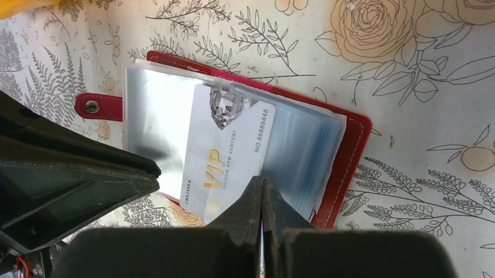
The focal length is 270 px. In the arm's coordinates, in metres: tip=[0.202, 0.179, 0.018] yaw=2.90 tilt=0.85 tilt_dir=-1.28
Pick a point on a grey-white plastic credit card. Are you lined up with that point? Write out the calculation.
Grey-white plastic credit card: pixel (228, 148)
Spot straight below the gripper: (275, 177)
Gap right in the image ~ -0.023 m
Gap up in the image ~ 0.019 m
Image right, in the arm's axes = (cos(yaw), sin(yaw)) = (cos(2.90), sin(2.90)) = (-0.971, 0.239)
Image up, in the arm's axes = (-sin(yaw), cos(yaw)) = (-0.239, -0.971)
Move = gap right * image right + gap up * image up = -0.023 * (-0.971, 0.239) + 0.019 * (-0.239, -0.971) = (0.018, -0.024) m
Target = tip + move = (0.202, 0.179) + (0.018, -0.024) = (0.220, 0.155) m
Distance to move = sqrt(0.018**2 + (-0.024)**2) = 0.030 m
Lined up (within 0.02 m)? 0.030 >= 0.02, so no
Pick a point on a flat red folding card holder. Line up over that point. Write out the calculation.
Flat red folding card holder: pixel (355, 154)
Spot straight below the gripper: (275, 177)
Gap right in the image ~ 0.047 m
Gap up in the image ~ 0.019 m
Image right, in the arm's axes = (cos(yaw), sin(yaw)) = (cos(2.90), sin(2.90)) = (-0.971, 0.239)
Image up, in the arm's axes = (-sin(yaw), cos(yaw)) = (-0.239, -0.971)
Move = gap right * image right + gap up * image up = 0.047 * (-0.971, 0.239) + 0.019 * (-0.239, -0.971) = (-0.050, -0.007) m
Target = tip + move = (0.202, 0.179) + (-0.050, -0.007) = (0.152, 0.172) m
Distance to move = sqrt((-0.050)**2 + (-0.007)**2) = 0.050 m
Already lined up (within 0.02 m)? 0.050 >= 0.02, so no
